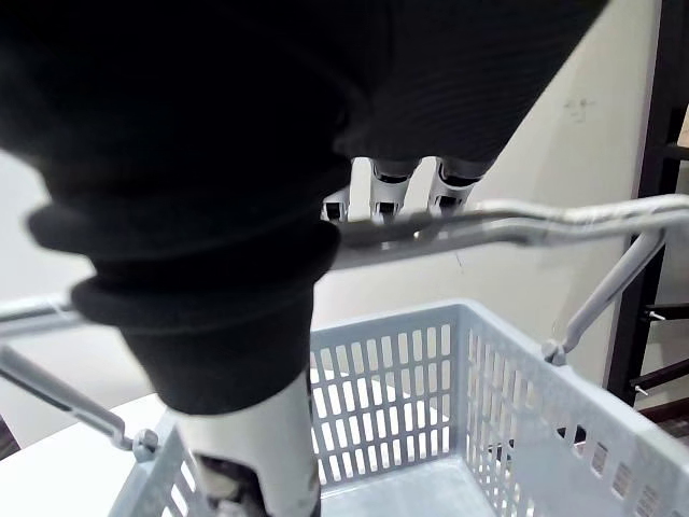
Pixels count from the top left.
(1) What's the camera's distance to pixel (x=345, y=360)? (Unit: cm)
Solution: about 29.8 cm
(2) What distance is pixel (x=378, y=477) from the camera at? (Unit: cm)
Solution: about 32.4 cm
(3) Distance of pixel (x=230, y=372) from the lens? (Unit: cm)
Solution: about 7.3 cm
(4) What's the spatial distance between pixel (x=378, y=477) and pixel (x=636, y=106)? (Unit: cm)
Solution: about 72.8 cm
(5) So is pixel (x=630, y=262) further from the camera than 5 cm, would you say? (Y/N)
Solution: Y
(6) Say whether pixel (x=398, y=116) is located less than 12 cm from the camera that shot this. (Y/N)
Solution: Y
